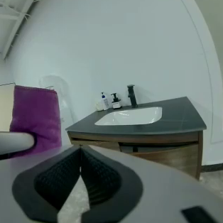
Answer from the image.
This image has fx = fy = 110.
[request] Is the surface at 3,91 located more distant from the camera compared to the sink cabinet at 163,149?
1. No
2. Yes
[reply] 2
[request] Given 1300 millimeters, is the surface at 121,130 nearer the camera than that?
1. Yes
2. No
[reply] 1
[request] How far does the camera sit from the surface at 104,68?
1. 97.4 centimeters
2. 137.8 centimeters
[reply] 1
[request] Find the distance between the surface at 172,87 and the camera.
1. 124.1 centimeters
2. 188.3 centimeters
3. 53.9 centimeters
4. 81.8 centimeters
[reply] 4
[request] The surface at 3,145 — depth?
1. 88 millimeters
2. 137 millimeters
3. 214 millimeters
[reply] 1
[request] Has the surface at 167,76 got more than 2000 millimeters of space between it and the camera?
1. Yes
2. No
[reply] 2
